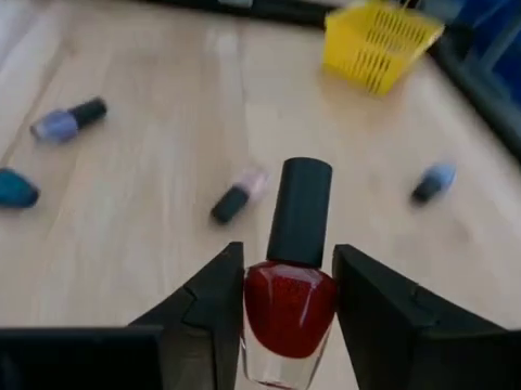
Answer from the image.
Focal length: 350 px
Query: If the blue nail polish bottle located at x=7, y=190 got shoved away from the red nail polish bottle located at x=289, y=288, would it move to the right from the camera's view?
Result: No
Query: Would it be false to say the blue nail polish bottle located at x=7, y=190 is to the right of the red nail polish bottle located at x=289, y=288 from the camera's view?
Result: Yes
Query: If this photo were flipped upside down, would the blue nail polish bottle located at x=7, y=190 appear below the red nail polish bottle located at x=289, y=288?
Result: Yes
